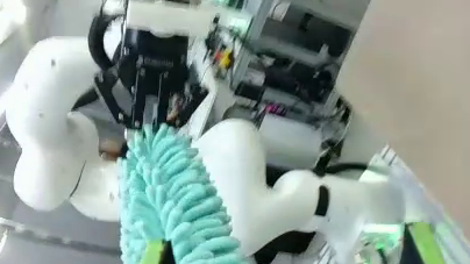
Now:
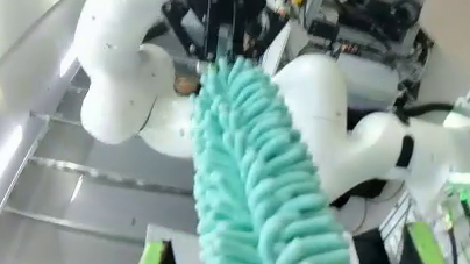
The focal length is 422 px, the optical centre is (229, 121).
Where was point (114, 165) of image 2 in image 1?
[40, 222]
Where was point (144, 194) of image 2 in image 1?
[70, 252]
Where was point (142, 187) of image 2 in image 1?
[68, 245]
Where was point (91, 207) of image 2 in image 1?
[17, 263]
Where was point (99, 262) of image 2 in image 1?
out of view
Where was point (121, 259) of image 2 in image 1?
out of view
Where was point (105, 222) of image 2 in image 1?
out of view
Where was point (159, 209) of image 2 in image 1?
out of view
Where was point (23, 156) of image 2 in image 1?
out of view
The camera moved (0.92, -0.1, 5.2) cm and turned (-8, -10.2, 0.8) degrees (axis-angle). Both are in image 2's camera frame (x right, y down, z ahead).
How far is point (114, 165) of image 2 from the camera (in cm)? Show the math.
Same point in image 1: (40, 222)
Lens distortion: too large to triangulate
Estimated depth ≈ 356.1 cm
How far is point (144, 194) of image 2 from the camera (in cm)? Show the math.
Same point in image 1: (70, 252)
Lens distortion: too large to triangulate
Estimated depth ≈ 346.9 cm
